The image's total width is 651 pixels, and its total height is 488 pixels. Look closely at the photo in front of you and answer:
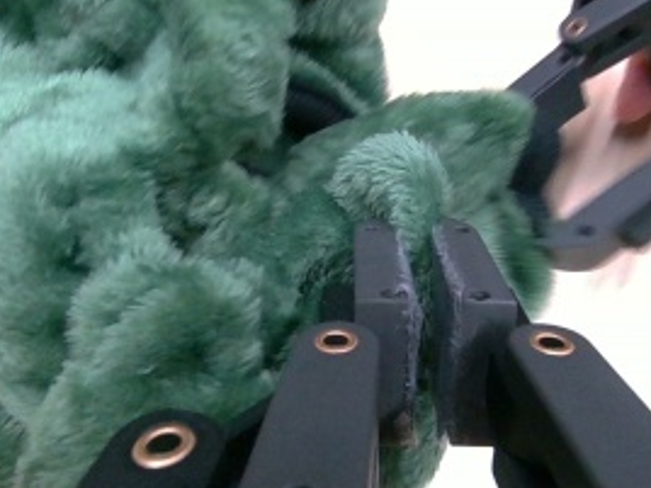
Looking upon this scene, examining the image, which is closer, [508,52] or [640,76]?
[640,76]

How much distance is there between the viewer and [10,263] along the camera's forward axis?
8.7 cm

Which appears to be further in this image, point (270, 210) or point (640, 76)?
point (640, 76)

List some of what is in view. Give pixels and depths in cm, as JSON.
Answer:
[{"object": "green plush", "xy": [394, 180], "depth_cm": 10.9}]

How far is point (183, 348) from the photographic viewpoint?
88 millimetres

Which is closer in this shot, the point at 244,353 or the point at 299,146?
the point at 244,353

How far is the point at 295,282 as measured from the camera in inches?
4.12

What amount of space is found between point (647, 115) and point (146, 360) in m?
0.20

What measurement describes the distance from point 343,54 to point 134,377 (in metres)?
0.09

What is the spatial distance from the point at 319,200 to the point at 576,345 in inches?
2.39

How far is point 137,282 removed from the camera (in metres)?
0.09

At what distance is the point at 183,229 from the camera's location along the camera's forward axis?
100 mm

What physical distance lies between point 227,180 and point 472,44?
0.14 meters

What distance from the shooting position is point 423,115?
4.79 inches

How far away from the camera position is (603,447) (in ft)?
0.17

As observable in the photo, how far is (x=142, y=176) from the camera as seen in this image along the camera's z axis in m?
0.09

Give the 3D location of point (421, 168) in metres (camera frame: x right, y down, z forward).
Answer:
(0.021, -0.016, 0.112)

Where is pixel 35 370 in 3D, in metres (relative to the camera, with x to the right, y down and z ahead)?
(-0.047, 0.021, 0.091)
